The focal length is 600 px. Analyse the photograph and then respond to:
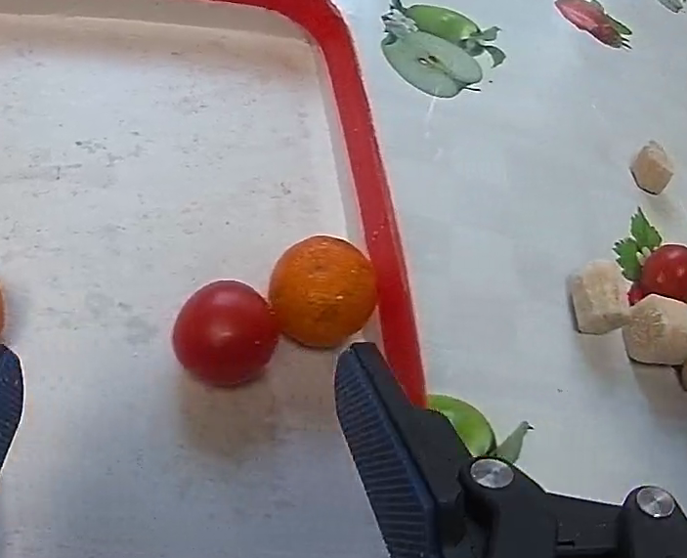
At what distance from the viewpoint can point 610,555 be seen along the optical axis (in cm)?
7.8

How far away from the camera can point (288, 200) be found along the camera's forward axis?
24.3cm

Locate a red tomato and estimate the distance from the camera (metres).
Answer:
(224, 331), 0.177 metres

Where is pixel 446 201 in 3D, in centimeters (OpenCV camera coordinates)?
(4.7, -3.4, 27.1)

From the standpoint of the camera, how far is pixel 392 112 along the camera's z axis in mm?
293

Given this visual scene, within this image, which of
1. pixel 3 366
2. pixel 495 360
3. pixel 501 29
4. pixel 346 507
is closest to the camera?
pixel 3 366

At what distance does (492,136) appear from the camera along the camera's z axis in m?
0.30

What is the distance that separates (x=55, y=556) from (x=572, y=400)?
197mm

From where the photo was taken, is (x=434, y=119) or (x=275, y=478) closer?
(x=275, y=478)

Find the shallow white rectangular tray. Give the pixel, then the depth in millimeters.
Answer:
(355, 107), 253 millimeters

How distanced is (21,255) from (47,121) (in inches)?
2.64

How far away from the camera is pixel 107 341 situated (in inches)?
7.44

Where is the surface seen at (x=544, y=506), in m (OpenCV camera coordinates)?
(0.031, 0.033, 0.081)

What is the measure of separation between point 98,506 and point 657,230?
301mm

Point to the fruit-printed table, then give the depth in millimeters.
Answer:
[500,163], 295 millimeters

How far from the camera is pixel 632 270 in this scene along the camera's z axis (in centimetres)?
28.3

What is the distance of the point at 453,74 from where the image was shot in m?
0.33

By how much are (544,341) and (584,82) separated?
203mm

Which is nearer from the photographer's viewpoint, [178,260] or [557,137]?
[178,260]

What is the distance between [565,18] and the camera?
1.329 feet
